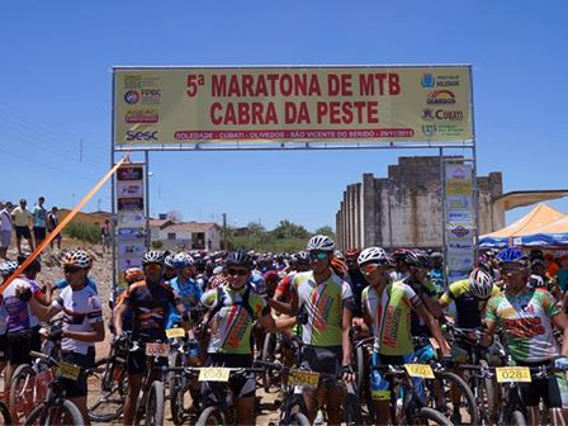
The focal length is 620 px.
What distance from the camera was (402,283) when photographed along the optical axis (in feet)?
21.6

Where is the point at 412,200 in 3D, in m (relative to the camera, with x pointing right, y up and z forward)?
(6.69, 0.63, 32.37)

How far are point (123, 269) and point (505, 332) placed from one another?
9355 mm

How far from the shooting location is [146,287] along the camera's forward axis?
720cm

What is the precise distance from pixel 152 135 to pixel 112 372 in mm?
6302

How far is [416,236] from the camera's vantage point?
105 ft

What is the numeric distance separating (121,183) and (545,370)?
10.0 metres

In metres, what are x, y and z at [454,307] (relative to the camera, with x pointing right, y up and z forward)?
(2.18, -1.21, 7.97)

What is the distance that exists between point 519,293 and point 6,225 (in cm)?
1562

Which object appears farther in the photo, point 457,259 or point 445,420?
point 457,259

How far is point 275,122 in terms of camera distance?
13.7 metres

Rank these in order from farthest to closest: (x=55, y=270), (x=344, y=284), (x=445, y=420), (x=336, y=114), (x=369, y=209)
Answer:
(x=369, y=209) > (x=55, y=270) > (x=336, y=114) > (x=344, y=284) > (x=445, y=420)

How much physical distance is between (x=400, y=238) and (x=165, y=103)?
20512mm

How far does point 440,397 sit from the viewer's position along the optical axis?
6.75 meters

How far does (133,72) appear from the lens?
13596 millimetres

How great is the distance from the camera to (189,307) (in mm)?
9460

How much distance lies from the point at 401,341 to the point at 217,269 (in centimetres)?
599

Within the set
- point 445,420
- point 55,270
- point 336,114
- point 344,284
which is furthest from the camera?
point 55,270

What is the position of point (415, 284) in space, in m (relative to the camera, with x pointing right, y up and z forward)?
(1.68, -0.92, 7.98)

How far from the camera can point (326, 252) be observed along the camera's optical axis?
6.16 metres

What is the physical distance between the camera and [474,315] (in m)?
7.89

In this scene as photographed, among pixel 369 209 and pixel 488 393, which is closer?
pixel 488 393
